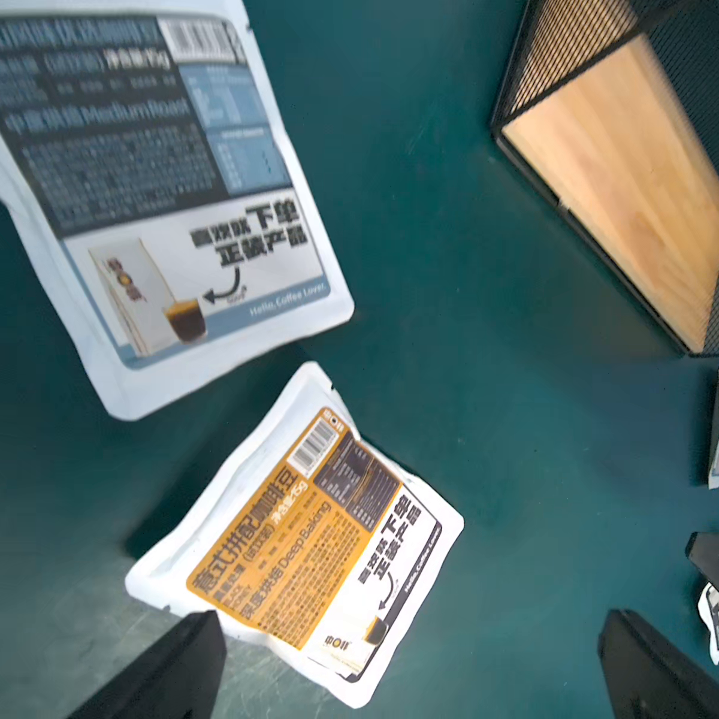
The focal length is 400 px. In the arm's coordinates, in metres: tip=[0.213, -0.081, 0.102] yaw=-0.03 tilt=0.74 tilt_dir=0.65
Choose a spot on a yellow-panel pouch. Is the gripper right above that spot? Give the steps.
Yellow-panel pouch: at (304, 534)
Where the gripper would land: (295, 510)
Offset right in the picture ~ 0.003 m
Offset up in the picture ~ -0.010 m
Picture right, in the arm's axes = (cos(yaw), sin(yaw)) = (cos(-0.03), sin(-0.03)) = (1.000, -0.030)
Picture up, in the arm's axes = (-sin(yaw), cos(yaw)) = (0.030, 1.000)
Move = offset right * picture right + offset up * picture up = 0.003 * (1.000, -0.030) + (-0.010) * (0.030, 1.000) = (0.003, -0.010) m
Target = tip + move = (0.213, -0.081) + (0.003, -0.010) = (0.216, -0.091) m
Distance to move = sqrt(0.003**2 + (-0.010)**2) = 0.010 m
Lined up (within 0.02 m)? 0.010 < 0.02, so yes
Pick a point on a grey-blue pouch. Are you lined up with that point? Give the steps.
Grey-blue pouch: at (136, 187)
Where the gripper would land: (295, 510)
Offset right in the picture ~ -0.050 m
Offset up in the picture ~ 0.109 m
Picture right, in the arm's axes = (cos(yaw), sin(yaw)) = (cos(-0.03), sin(-0.03)) = (1.000, -0.030)
Picture up, in the arm's axes = (-sin(yaw), cos(yaw)) = (0.030, 1.000)
Move = offset right * picture right + offset up * picture up = -0.050 * (1.000, -0.030) + 0.109 * (0.030, 1.000) = (-0.047, 0.111) m
Target = tip + move = (0.213, -0.081) + (-0.047, 0.111) = (0.166, 0.030) m
Distance to move = sqrt((-0.047)**2 + 0.111**2) = 0.121 m
Lined up (within 0.02 m)? 0.121 >= 0.02, so no
